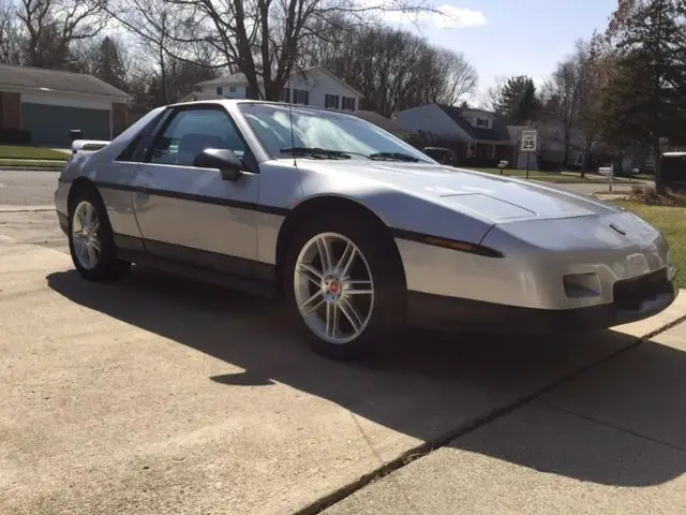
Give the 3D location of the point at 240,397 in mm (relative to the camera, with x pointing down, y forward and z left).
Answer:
(656, 3166, 480)

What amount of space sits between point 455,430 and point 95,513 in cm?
147

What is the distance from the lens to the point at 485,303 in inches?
125

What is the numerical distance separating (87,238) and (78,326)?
57.5 inches

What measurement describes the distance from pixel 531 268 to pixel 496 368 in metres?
0.87

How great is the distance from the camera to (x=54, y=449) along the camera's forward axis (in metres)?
2.60

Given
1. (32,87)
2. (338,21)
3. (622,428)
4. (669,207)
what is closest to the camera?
(622,428)

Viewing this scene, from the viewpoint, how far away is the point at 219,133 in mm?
4559

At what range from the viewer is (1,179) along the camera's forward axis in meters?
15.5

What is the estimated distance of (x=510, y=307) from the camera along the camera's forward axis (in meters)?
3.12

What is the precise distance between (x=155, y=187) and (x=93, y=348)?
135 cm

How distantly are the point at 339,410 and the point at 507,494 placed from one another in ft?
2.97

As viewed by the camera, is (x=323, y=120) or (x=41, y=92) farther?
(x=41, y=92)

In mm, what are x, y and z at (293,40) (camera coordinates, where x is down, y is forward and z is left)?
(-8425, 26203, 1935)

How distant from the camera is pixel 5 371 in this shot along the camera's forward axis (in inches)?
133

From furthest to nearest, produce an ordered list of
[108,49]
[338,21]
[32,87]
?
[108,49], [32,87], [338,21]

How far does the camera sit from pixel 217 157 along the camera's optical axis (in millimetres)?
4059

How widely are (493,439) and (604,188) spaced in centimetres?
3576

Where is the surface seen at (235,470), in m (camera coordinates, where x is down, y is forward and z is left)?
(0.78, 2.48, 0.40)

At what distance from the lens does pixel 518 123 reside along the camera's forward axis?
78812 millimetres

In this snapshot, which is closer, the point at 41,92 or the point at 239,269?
the point at 239,269

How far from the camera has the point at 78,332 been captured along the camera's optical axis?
408 centimetres

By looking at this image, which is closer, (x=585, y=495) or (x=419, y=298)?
(x=585, y=495)
